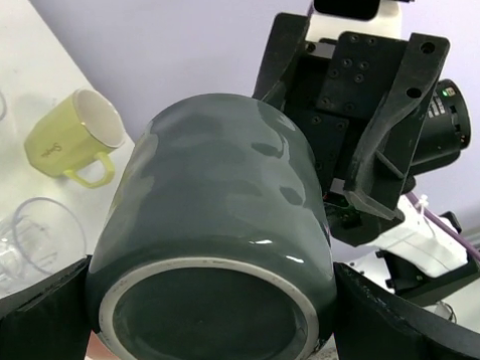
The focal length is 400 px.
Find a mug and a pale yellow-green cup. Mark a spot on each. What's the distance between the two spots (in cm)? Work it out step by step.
Mug: pixel (212, 289), depth ≈ 11.7 cm
Pale yellow-green cup: pixel (77, 134), depth ≈ 46.8 cm
Difference across the image ≈ 21.6 cm
Depth difference = 46.8 − 11.7 = 35.1 cm
Straight-line distance = √(difference across the image² + depth difference²) = √(21.6² + 35.1²) = 41.2 cm
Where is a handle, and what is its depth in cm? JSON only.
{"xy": [109, 169], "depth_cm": 50.7}
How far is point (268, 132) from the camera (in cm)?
14.5
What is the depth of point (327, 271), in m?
0.12
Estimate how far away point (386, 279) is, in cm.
53.9
